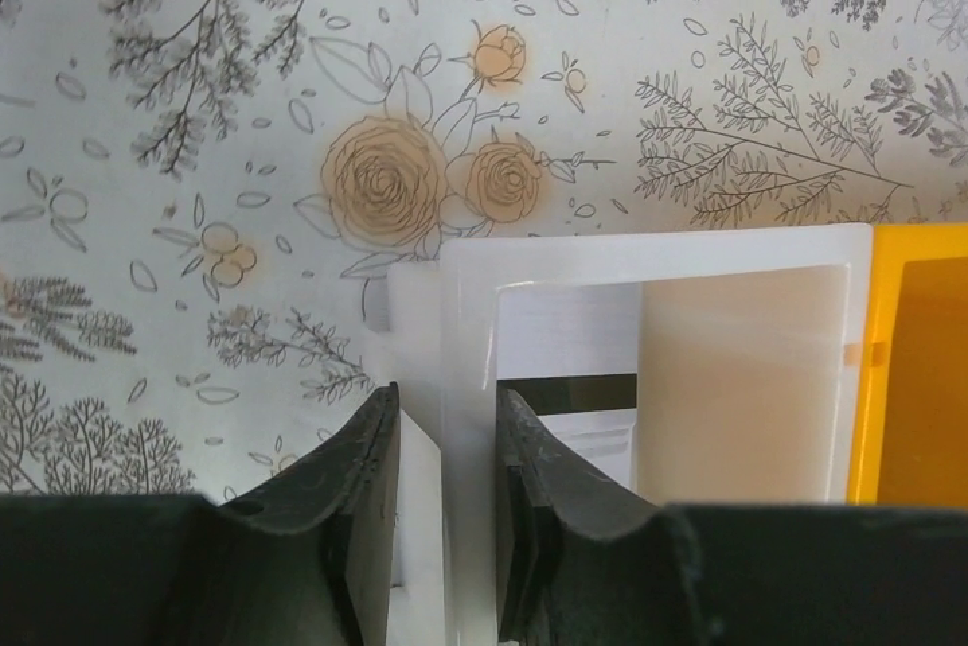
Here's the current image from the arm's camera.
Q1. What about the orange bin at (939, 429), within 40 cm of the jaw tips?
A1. Yes

